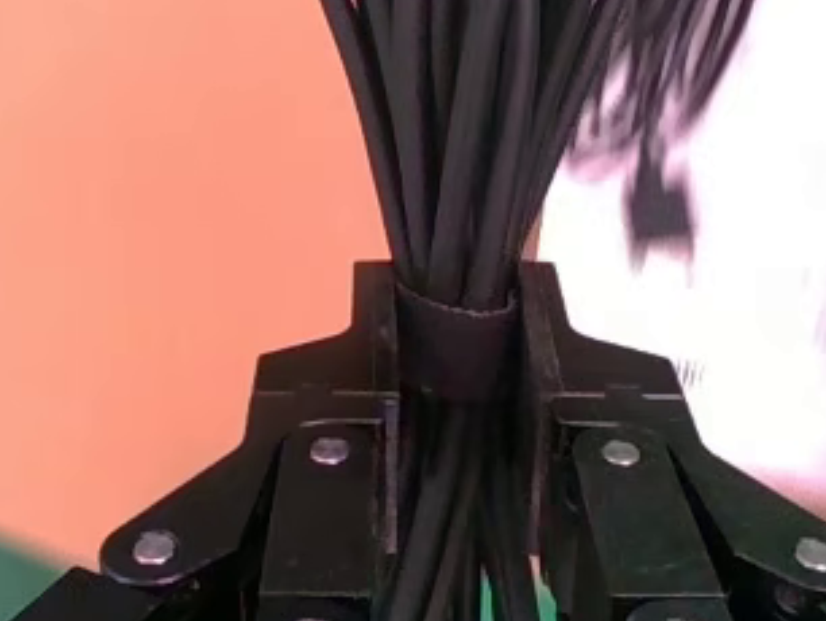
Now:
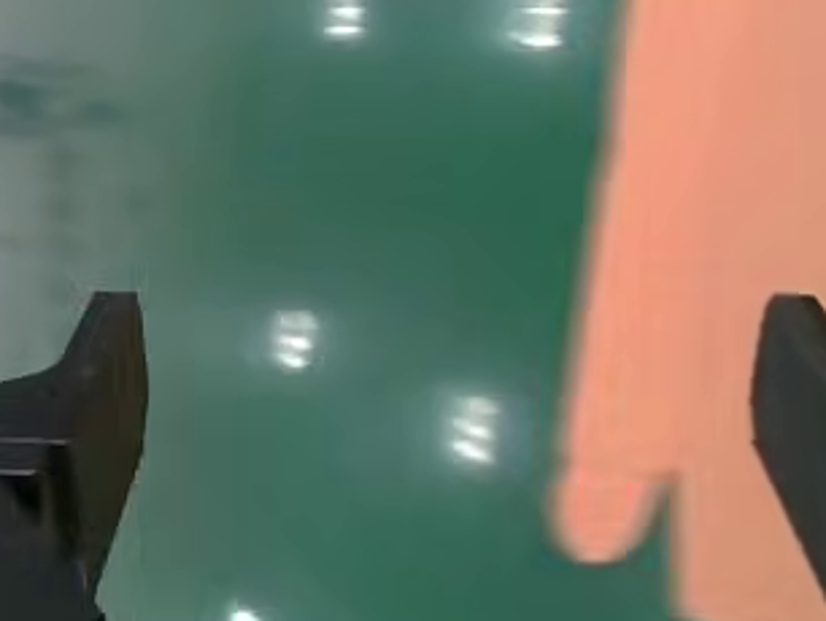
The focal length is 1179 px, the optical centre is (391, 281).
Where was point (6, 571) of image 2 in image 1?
on the gripper
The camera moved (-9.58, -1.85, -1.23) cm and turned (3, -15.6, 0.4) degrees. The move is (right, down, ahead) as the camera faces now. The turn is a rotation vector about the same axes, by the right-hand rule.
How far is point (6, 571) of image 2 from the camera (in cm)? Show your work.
Same point in image 1: it moves with the camera, so can't triangulate
Estimated depth ≈ 10.2 cm
